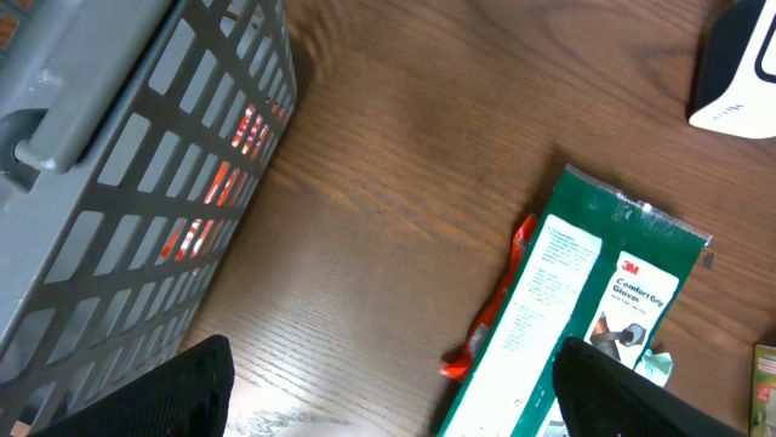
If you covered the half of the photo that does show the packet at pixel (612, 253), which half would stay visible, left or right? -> Left.
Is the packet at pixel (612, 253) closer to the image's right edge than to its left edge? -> Yes.
